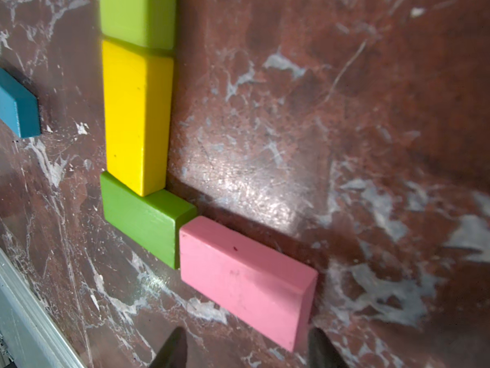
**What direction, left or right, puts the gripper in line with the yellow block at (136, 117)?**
left

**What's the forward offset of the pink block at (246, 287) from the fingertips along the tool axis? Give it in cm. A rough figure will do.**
2 cm

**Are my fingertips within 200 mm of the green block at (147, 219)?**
yes

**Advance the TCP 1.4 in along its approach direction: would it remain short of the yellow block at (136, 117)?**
yes

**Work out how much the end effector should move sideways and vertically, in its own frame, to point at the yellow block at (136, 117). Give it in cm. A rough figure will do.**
left: 5 cm, then up: 6 cm

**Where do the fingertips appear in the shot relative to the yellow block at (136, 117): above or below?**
below

